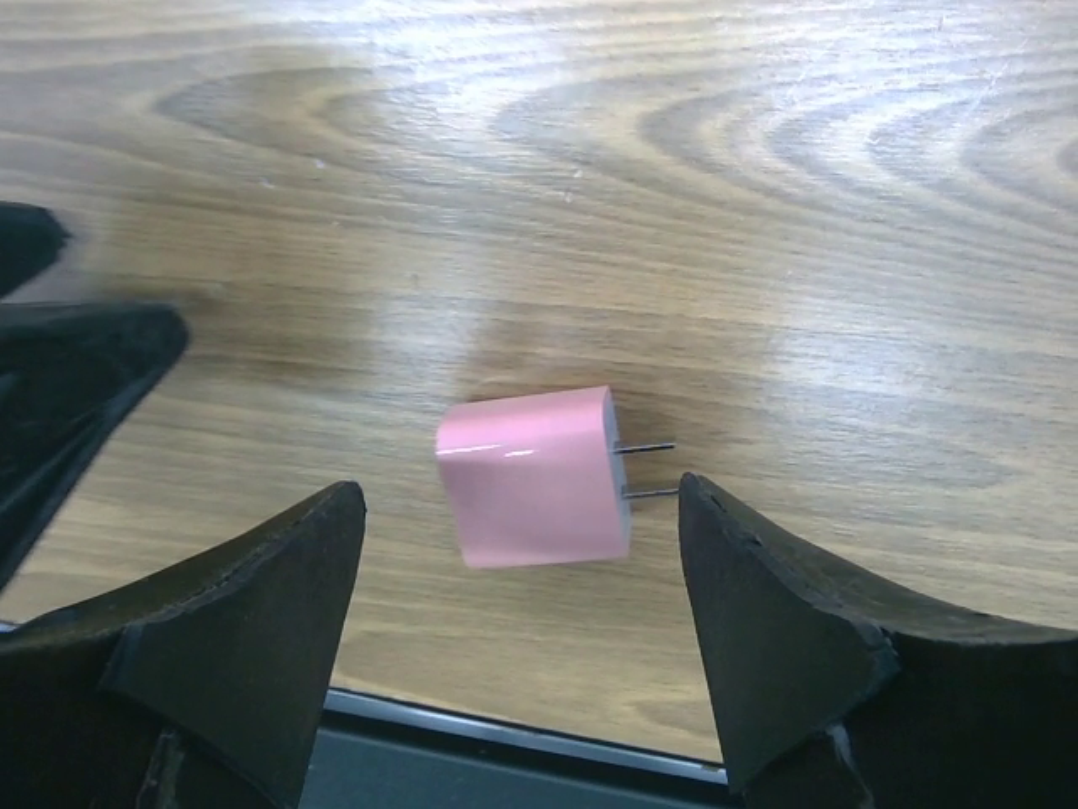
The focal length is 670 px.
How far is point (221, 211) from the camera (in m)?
0.179
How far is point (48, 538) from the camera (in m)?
0.228
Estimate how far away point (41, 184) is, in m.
0.184
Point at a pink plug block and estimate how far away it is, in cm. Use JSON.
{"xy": [533, 472], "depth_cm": 16.1}
